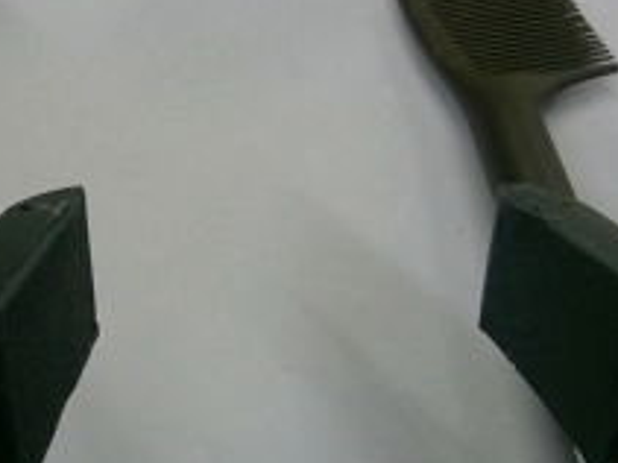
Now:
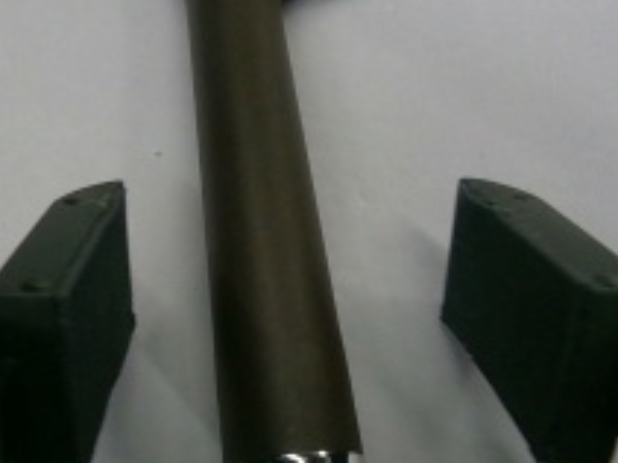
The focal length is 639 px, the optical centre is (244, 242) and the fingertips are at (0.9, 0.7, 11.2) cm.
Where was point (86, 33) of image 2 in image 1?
[384, 144]
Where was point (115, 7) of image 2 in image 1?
[402, 124]
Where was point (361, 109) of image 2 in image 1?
[613, 192]
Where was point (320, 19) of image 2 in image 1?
[567, 125]
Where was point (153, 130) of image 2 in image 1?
[451, 213]
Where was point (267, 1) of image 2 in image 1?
[538, 119]
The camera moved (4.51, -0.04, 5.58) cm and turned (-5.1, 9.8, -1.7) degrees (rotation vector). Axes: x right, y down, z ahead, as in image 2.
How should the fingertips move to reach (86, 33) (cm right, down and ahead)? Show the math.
Same point in image 1: (384, 144)
Lens distortion: small
Corrected for the turn = (384, 144) rotated by (5.1, -9.8, 1.7) degrees = (278, 90)
Parallax in x = 278 - 86 = 192 px
Pixels from centre = 278 - 244 = 34 px
Depth = (focal length * move right - pixels from centre * move ahead) / parallax = (639 * 4.51 - 34 * 5.58) / 192 = (2881.89 - 189.72) / 192 = 2692.17 / 192 = 14.0 cm
Right of the camera = (x - centre x) * depth / focal length = (86 - 244) * 14.0 / 639 = -3.5 cm
Down from the camera = (y - centre y) * depth / focal length = (33 - 242) * 14.0 / 639 = -4.6 cm
Offset = (right, down, depth) - fingertips = (-3.5, -4.6, 14.0) - (0.9, 0.7, 11.2) = (-4.4, -5.3, 2.8) cm
Would the fingertips close on that exact spot? no
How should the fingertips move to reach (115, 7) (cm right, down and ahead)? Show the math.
Same point in image 1: (402, 124)
Lens distortion: small
Corrected for the turn = (402, 124) rotated by (5.1, -9.8, 1.7) degrees = (296, 71)
Parallax in x = 296 - 115 = 181 px
Pixels from centre = 296 - 244 = 52 px
Depth = (focal length * move right - pixels from centre * move ahead) / parallax = (639 * 4.51 - 52 * 5.58) / 181 = (2881.89 - 290.16) / 181 = 2591.73 / 181 = 14.3 cm
Right of the camera = (x - centre x) * depth / focal length = (115 - 244) * 14.3 / 639 = -2.9 cm
Down from the camera = (y - centre y) * depth / focal length = (7 - 242) * 14.3 / 639 = -5.3 cm
Offset = (right, down, depth) - fingertips = (-2.9, -5.3, 14.3) - (0.9, 0.7, 11.2) = (-3.8, -6.0, 3.1) cm
Would the fingertips close on that exact spot? no
